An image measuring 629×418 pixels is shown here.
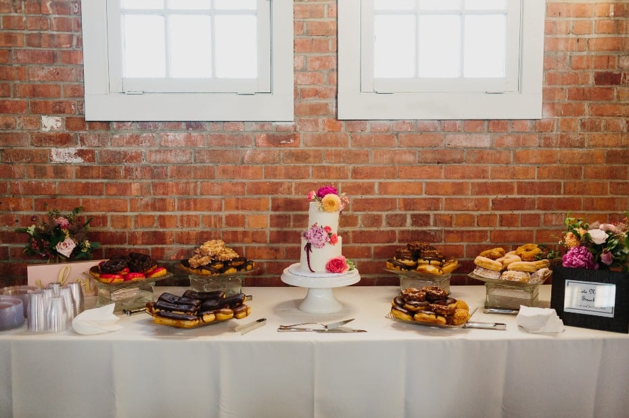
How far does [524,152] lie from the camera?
2523mm

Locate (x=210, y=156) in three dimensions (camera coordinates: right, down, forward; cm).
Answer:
(-55, -28, 249)

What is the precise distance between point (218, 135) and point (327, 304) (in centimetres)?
107

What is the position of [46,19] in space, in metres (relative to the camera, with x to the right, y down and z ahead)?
(-1.38, -0.98, 2.42)

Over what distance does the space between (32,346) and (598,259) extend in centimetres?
224

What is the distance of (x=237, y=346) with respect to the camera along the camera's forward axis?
1765mm

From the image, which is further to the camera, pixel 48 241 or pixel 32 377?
pixel 48 241

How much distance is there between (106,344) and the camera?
5.78ft

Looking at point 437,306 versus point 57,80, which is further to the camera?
point 57,80

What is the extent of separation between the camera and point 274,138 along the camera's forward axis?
2.49 meters

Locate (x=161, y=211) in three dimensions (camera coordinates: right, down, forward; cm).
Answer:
(-82, 1, 252)

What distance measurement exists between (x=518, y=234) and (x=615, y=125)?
0.77 meters

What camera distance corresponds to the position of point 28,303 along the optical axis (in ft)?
6.15

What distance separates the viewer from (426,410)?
5.89ft

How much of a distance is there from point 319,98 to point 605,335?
167cm

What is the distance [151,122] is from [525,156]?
2.00 meters

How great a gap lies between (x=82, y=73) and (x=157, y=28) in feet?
1.48

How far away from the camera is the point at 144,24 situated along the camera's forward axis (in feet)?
8.07

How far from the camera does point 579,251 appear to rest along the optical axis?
190 centimetres

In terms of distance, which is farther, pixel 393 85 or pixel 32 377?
pixel 393 85

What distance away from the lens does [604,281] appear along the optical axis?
1.84m
